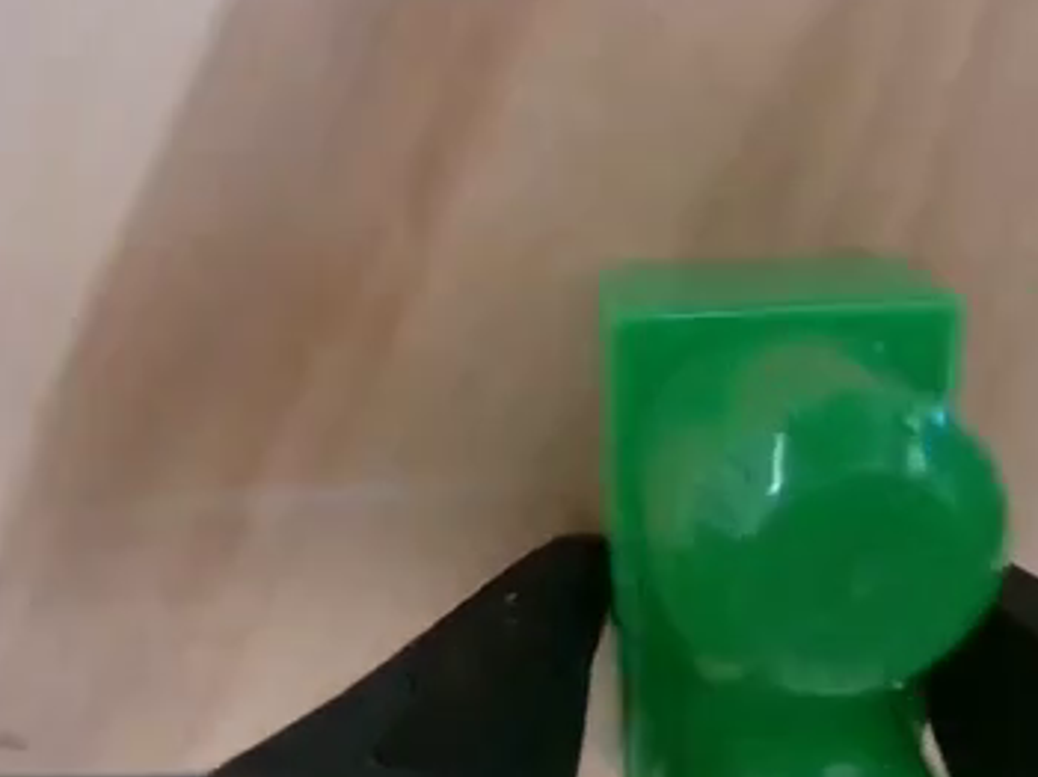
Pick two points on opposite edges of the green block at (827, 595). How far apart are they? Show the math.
Physical span ≈ 3.5 cm
Opposite edges: (616, 599), (993, 592)
Span in the image = sqrt((993 - 616)^2 + (599 - 592)^2) = 377 px
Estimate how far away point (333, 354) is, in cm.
9.8
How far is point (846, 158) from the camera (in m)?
0.096
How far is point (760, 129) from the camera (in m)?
0.094
